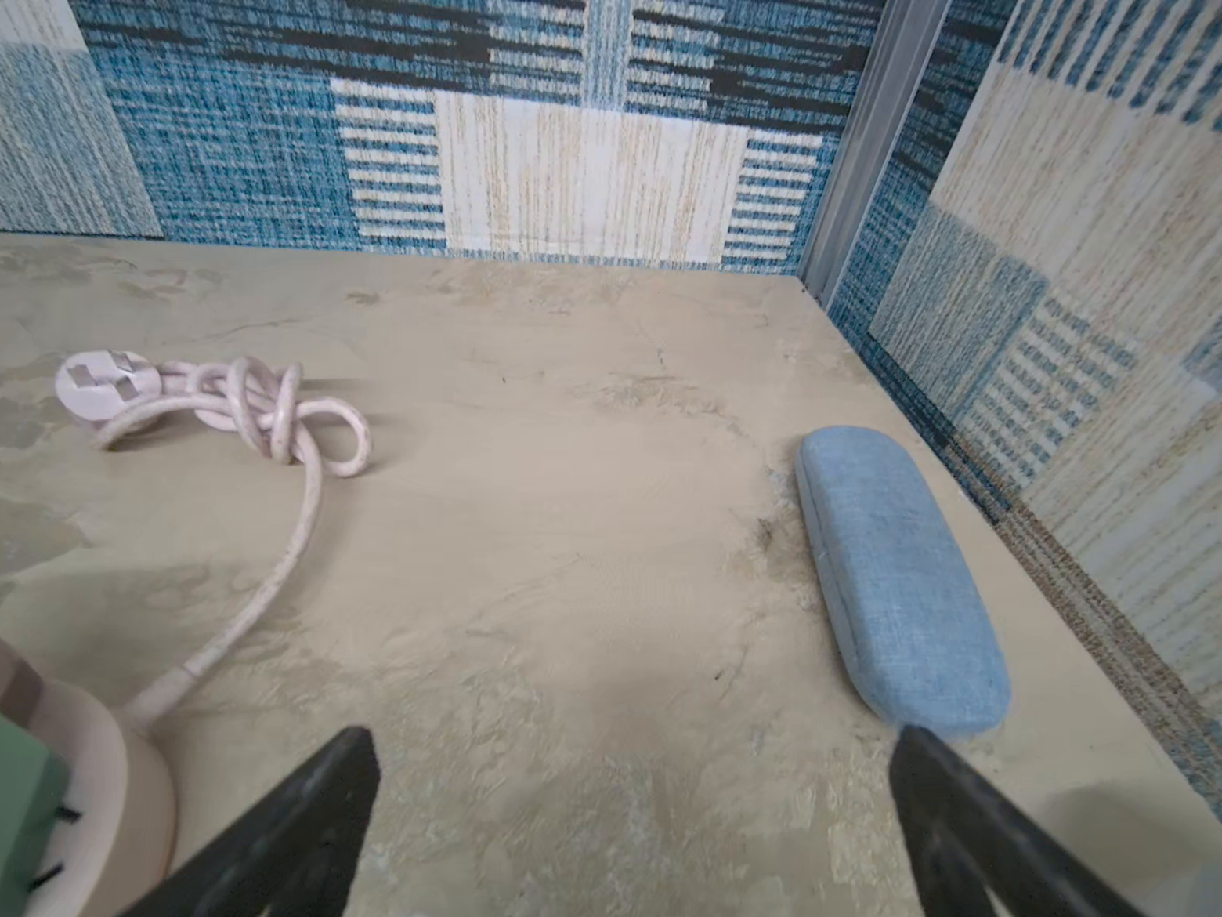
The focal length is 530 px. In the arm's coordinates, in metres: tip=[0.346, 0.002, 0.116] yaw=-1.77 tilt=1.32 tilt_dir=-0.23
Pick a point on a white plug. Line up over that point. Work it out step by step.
White plug: pixel (103, 380)
Going straight down, the gripper lands at: (588, 909)
Offset right in the picture ≈ -0.234 m
Offset up in the picture ≈ 0.168 m
Picture right, in the arm's axes = (cos(yaw), sin(yaw)) = (cos(-1.77), sin(-1.77)) = (-0.198, -0.980)
Picture up, in the arm's axes = (-sin(yaw), cos(yaw)) = (0.980, -0.198)
Move = offset right × picture right + offset up × picture up = -0.234 × (-0.198, -0.980) + 0.168 × (0.980, -0.198) = (0.211, 0.196) m
Goal = tip + move = (0.346, 0.002) + (0.211, 0.196) = (0.557, 0.198) m
Length of the move = √(0.211² + 0.196²) = 0.288 m
Already lined up (within 0.02 m)? 0.288 ≥ 0.02, so no
